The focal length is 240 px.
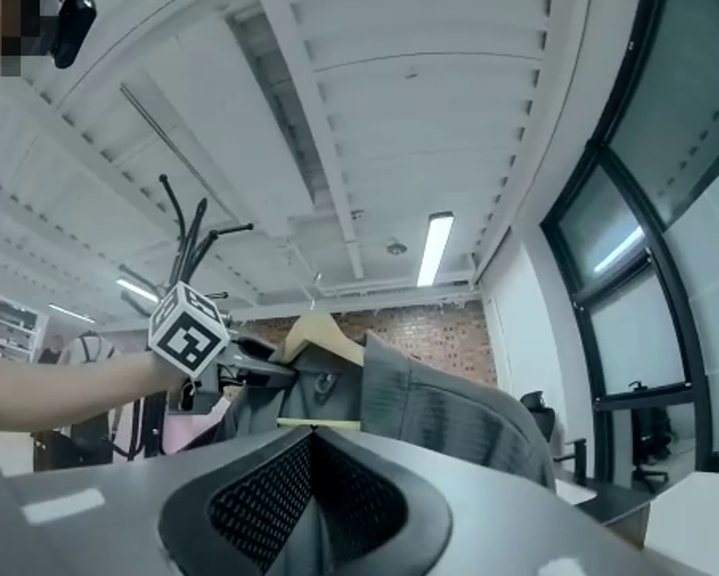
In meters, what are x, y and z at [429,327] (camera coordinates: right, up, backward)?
(0.982, -0.538, -3.310)

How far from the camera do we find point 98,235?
1.96 meters

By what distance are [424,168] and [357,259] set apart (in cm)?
122.1

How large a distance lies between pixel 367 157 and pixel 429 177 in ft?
1.97

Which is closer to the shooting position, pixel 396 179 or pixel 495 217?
pixel 396 179

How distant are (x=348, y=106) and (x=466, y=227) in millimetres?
1849

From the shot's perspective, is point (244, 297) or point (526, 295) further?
point (244, 297)

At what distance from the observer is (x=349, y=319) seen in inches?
138.01

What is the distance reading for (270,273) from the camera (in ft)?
10.92

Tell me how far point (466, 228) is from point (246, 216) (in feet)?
7.66

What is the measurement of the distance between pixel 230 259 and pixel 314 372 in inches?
122.87

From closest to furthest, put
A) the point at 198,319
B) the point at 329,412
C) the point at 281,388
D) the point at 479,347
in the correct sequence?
the point at 198,319 < the point at 329,412 < the point at 281,388 < the point at 479,347

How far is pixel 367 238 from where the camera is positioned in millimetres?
2776

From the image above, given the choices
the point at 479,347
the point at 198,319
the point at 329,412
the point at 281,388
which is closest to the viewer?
the point at 198,319

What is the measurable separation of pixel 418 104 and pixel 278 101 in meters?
0.93

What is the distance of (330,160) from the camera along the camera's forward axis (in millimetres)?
1630

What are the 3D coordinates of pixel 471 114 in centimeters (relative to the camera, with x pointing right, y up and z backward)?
(84.2, 126.0, -153.8)

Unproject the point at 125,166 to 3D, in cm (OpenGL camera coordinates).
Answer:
(-196.4, 114.3, -140.0)

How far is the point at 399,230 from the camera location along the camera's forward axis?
8.835ft

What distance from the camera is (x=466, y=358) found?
10.043 ft

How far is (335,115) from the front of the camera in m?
1.50

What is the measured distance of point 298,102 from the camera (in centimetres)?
138.0

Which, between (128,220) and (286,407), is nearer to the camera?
(286,407)
